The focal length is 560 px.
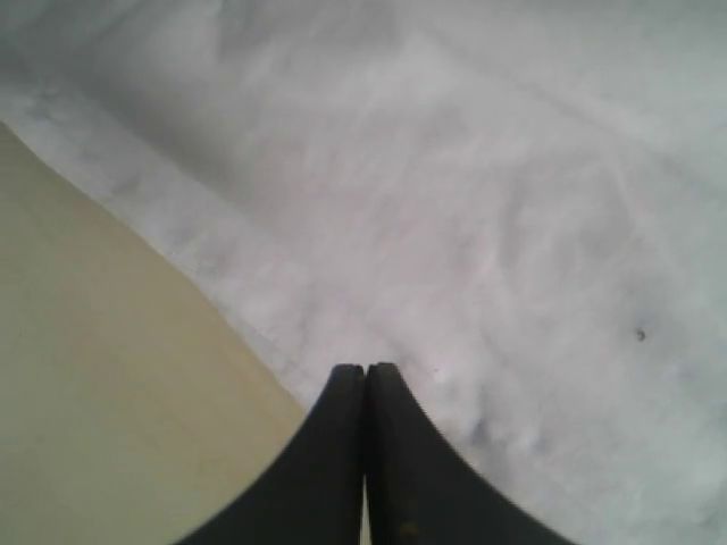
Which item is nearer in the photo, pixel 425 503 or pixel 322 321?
pixel 425 503

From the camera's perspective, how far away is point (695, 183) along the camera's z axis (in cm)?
16.0

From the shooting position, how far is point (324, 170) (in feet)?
0.60

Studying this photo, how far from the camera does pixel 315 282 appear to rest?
0.19 m

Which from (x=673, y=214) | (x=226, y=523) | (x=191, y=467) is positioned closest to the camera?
(x=226, y=523)

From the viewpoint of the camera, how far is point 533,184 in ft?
0.55

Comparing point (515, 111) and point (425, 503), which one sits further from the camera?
point (515, 111)

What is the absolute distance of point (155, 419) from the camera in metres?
0.22

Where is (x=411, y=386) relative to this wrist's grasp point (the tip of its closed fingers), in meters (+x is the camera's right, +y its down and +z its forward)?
(0.015, 0.011, 0.066)

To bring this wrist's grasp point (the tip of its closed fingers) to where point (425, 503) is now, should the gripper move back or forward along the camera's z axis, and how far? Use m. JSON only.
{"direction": "back", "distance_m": 0.051}

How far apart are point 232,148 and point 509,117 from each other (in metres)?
0.09

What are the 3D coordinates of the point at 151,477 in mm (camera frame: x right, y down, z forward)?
(-84, 89, 225)

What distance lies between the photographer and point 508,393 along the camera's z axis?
182 millimetres

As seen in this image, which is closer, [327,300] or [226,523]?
[226,523]

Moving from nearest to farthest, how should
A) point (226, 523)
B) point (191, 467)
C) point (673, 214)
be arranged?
point (226, 523), point (673, 214), point (191, 467)

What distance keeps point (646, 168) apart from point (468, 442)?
0.10 m

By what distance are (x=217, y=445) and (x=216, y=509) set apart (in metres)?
0.03

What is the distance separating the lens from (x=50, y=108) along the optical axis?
0.21 meters

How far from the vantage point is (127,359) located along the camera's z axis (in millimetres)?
219

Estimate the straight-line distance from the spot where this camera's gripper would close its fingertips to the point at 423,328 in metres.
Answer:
0.07

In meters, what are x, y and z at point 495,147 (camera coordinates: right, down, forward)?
(0.040, -0.031, 0.166)

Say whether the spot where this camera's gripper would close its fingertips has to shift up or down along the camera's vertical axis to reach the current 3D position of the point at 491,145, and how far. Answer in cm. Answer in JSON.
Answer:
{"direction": "up", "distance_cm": 6.5}

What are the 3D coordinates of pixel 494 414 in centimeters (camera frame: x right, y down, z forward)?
(4.3, 5.3, 18.4)

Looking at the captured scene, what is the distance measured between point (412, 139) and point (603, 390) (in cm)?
9.9

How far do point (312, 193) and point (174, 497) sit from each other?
136 millimetres

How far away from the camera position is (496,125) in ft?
0.54

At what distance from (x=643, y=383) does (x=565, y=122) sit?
83 millimetres
